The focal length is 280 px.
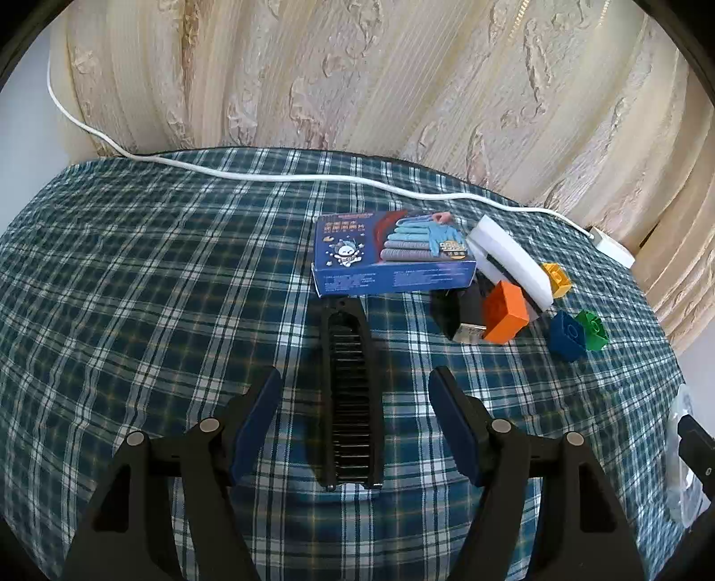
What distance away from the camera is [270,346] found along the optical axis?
0.143 metres

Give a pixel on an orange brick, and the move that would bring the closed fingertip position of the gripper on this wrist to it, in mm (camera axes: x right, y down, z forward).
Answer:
[507, 313], offset (98, -25, 22)

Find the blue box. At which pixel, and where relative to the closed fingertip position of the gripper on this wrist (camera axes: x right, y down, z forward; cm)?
(393,255), offset (2.4, -5.9, 2.6)

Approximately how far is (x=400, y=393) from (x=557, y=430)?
4.79 inches

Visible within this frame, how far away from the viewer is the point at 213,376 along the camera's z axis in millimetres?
123

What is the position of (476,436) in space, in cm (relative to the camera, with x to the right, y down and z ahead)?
(3.7, 4.1, 6.8)

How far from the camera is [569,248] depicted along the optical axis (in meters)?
0.320

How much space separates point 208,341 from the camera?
0.136 m

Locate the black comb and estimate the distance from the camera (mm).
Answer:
(351, 393), 125 mm

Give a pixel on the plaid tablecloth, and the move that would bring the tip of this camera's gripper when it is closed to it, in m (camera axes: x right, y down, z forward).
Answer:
(148,286), offset (-0.138, -0.042, 0.017)

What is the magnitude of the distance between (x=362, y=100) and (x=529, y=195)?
29.8cm

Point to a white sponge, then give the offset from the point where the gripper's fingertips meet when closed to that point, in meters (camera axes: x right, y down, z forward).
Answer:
(510, 259), offset (0.117, -0.063, 0.048)

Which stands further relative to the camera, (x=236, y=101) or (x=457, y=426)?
(x=236, y=101)

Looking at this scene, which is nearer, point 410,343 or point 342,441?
point 342,441

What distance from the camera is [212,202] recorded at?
0.218 meters

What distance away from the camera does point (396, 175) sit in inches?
12.45

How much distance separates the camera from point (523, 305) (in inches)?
6.36

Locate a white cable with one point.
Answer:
[268, 177]

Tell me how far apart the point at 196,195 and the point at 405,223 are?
19.8 cm

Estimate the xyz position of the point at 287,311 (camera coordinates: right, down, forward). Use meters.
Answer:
(-0.039, 0.008, 0.159)

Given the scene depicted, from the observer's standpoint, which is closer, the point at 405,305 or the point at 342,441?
the point at 342,441

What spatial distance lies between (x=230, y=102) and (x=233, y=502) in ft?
1.232

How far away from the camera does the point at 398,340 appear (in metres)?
0.160
